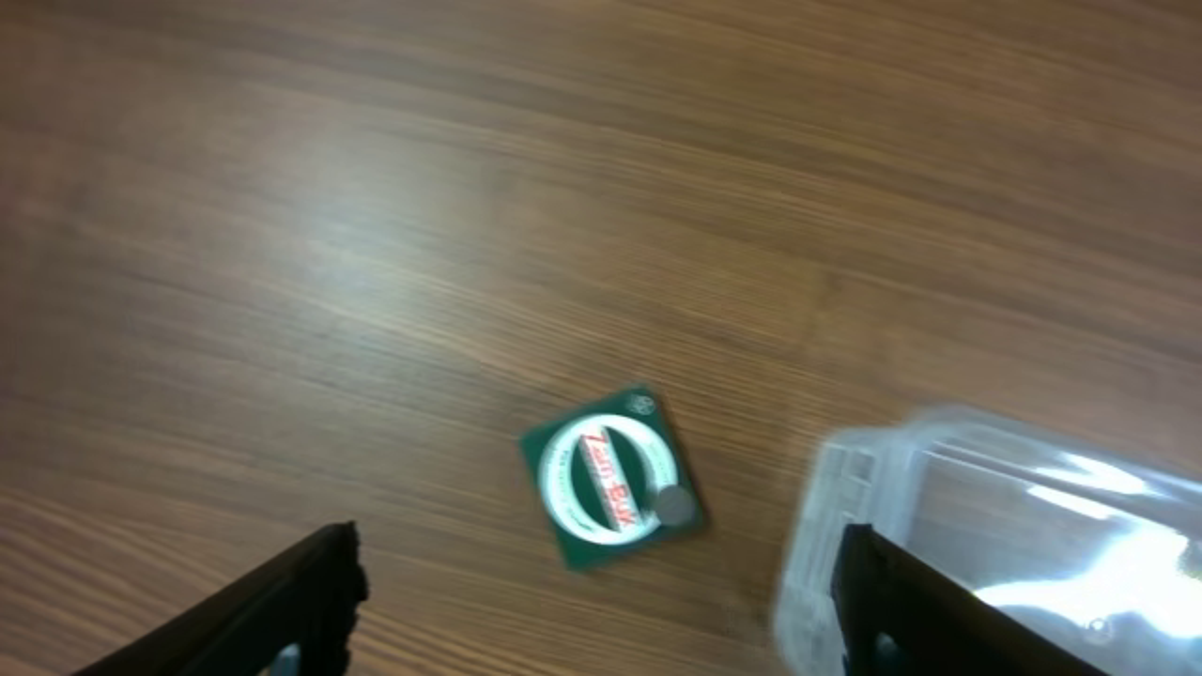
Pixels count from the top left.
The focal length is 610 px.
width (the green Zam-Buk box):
2.5 inches.
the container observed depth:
11.5 inches.
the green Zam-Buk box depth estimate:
10.5 inches.
